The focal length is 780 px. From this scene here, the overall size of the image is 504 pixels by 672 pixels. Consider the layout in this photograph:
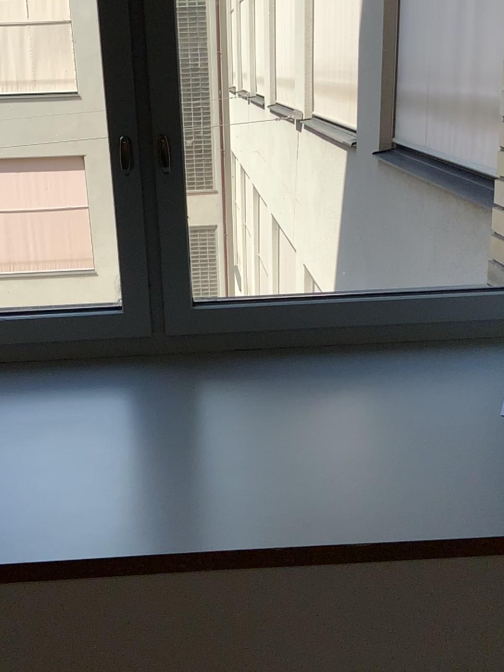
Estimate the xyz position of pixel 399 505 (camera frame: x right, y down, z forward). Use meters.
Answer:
(0.21, 0.24, 1.12)

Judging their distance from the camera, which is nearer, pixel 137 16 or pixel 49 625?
pixel 49 625

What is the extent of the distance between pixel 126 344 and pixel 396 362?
585 millimetres

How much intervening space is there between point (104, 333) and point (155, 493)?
2.09 ft

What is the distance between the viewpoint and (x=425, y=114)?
4.04 meters

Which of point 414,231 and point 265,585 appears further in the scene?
point 414,231

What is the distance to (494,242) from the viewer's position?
201cm

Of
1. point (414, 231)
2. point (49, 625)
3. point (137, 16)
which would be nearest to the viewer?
point (49, 625)

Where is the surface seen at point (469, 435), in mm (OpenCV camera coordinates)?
(366, 168, 1334)

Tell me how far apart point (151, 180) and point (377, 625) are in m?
0.95

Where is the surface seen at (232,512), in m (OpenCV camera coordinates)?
(-0.03, 0.25, 1.11)

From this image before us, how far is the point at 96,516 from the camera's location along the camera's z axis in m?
1.10

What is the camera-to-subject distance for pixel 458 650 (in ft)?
3.71

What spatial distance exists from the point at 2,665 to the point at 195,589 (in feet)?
0.97

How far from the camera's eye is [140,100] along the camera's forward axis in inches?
60.2

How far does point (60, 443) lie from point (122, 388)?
248 mm

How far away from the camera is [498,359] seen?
1670 mm

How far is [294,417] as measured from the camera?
55.3 inches

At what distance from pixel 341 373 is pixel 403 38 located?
10.1 feet

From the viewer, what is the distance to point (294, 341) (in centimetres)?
175

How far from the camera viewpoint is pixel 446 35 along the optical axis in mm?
3914

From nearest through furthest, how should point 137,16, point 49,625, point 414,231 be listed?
1. point 49,625
2. point 137,16
3. point 414,231
